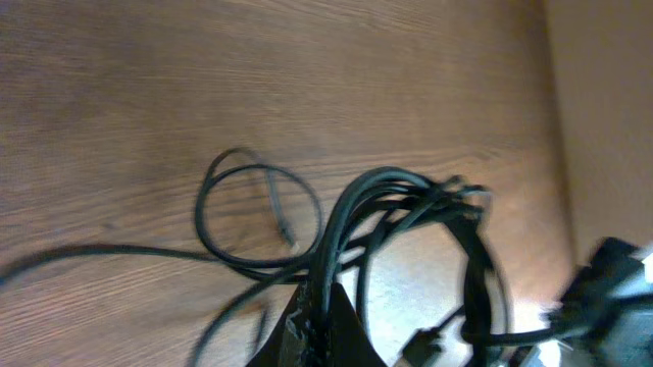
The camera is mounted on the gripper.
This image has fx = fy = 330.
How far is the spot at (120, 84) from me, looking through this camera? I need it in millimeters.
201 mm
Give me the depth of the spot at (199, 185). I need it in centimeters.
22.7 cm
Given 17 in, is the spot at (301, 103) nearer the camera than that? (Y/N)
Y
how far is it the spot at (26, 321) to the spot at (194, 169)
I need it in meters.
0.117 m
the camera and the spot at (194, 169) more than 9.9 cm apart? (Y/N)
Y
